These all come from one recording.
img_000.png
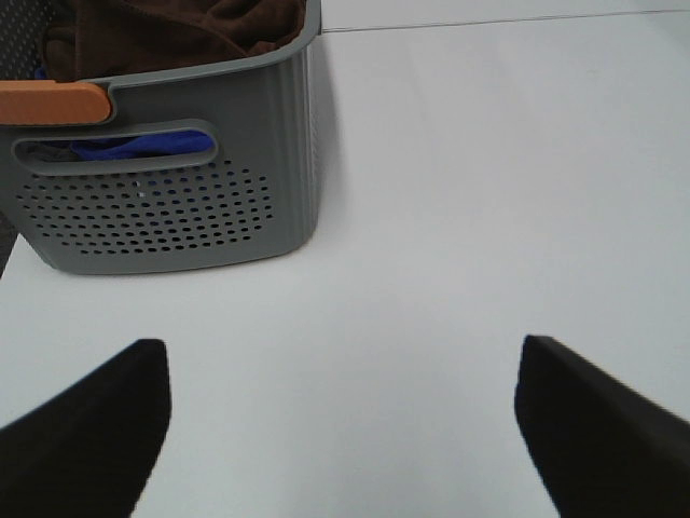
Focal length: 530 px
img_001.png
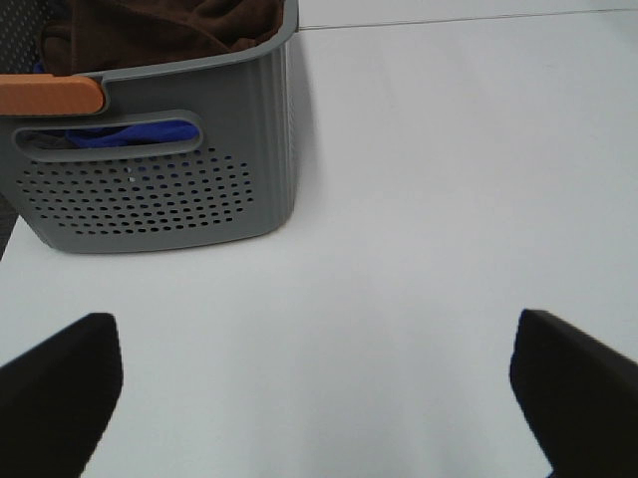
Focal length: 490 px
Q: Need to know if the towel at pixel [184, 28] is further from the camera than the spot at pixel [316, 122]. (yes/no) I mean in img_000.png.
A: no
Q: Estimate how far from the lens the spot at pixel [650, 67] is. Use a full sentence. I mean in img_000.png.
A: The distance between the lens and the spot at pixel [650, 67] is 614 millimetres.
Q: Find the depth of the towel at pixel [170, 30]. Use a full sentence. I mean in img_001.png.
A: The z-distance from the camera to the towel at pixel [170, 30] is 469 millimetres.
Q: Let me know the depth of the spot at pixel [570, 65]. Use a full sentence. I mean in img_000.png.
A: The spot at pixel [570, 65] is at a depth of 621 millimetres.
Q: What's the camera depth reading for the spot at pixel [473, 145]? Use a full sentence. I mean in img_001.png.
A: Looking through the camera, the spot at pixel [473, 145] is about 523 millimetres away.
